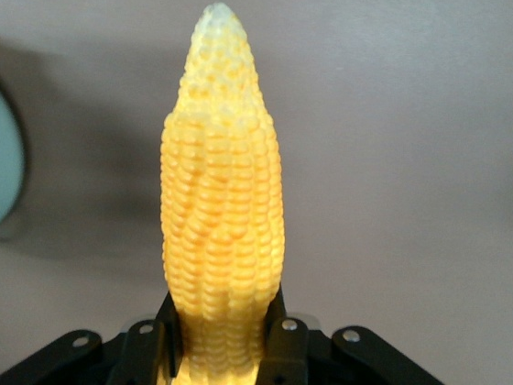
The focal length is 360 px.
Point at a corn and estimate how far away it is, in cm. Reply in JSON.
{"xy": [223, 226], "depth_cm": 10.6}
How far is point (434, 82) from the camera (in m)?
0.354
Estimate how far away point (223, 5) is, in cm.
11.2
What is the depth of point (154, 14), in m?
0.350
